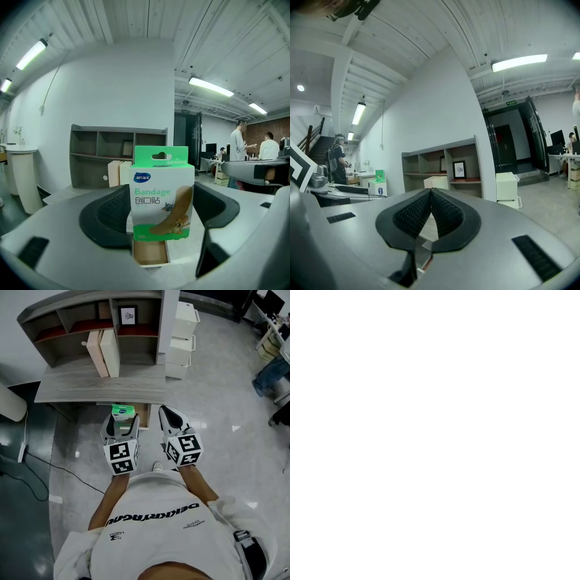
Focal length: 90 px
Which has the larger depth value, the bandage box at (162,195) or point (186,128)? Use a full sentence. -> For the bandage box at (162,195) versus point (186,128), the deeper object is point (186,128).
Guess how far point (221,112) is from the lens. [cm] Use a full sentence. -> Along the camera's viewing axis, point (221,112) is 289.5 cm out.
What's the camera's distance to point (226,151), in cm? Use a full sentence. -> From where the picture was taken, point (226,151) is about 187.9 cm away.
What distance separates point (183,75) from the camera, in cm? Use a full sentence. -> The distance between the camera and point (183,75) comes out to 146.2 cm.
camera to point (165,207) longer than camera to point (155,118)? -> Nope
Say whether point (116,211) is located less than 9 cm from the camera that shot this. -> Yep
